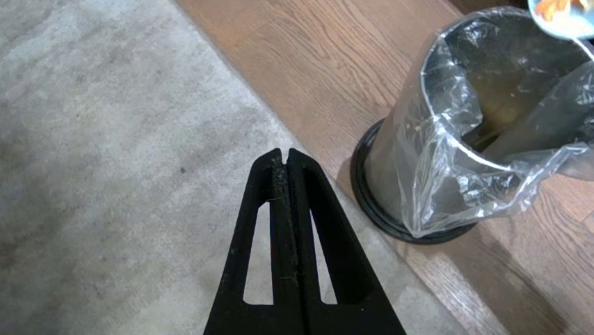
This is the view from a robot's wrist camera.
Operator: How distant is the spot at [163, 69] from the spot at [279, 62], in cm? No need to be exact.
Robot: 22 cm
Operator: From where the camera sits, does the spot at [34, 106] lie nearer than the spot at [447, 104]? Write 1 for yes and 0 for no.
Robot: 0
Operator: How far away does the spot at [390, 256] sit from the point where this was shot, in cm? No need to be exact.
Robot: 74 cm
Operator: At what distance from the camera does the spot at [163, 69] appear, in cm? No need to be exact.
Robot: 83 cm
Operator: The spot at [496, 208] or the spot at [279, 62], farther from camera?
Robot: The spot at [279, 62]
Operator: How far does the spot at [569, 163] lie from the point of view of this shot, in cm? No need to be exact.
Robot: 43 cm
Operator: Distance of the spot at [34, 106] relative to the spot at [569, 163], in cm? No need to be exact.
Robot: 80 cm
